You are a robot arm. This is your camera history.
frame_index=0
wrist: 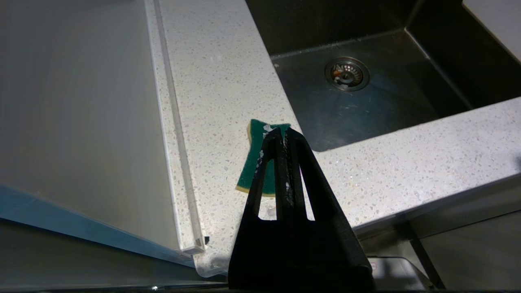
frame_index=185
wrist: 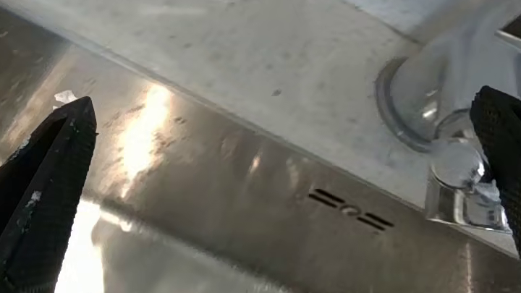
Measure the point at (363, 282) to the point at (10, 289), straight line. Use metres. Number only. 0.276
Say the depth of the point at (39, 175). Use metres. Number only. 0.086
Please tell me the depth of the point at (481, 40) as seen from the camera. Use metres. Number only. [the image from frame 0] 0.509
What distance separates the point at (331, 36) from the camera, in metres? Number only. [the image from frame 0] 0.696
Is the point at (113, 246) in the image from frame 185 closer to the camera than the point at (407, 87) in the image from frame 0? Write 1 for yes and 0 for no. 1
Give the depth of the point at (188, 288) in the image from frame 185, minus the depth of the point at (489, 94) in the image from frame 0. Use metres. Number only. -0.171
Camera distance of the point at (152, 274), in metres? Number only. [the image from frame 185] 0.360
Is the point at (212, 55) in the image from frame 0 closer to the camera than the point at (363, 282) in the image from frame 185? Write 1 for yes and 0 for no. 0
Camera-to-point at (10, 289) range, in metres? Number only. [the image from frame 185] 0.071
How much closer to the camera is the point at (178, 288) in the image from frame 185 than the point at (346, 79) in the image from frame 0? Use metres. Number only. 0.307
